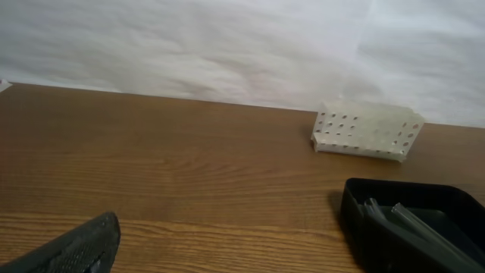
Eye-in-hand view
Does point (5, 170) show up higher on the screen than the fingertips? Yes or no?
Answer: Yes.
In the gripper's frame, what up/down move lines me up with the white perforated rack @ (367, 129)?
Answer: 4.7 in down.
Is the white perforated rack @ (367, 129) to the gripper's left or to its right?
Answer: Right.
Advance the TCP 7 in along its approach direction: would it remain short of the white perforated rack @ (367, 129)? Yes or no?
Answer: Yes.
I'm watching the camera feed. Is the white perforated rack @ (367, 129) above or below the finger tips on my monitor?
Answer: Above.
